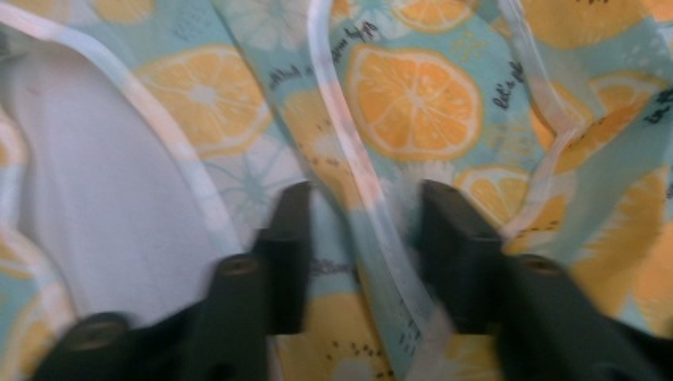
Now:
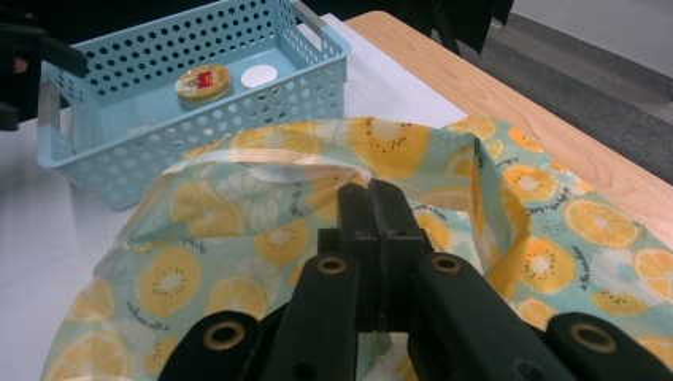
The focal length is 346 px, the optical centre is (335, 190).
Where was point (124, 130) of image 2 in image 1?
out of view
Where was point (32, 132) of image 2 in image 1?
out of view
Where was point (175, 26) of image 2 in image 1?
out of view
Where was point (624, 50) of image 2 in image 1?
out of view
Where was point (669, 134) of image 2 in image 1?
out of view
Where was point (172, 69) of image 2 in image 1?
out of view
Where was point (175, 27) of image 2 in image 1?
out of view
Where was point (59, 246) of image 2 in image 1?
out of view
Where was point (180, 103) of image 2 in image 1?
out of view
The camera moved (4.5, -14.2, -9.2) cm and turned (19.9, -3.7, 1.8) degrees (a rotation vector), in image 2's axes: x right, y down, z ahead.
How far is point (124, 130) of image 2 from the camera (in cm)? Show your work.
Same point in image 1: out of view, so can't triangulate
Estimated depth: about 42.0 cm
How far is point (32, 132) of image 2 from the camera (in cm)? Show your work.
Same point in image 1: out of view, so can't triangulate
Estimated depth: about 43.5 cm
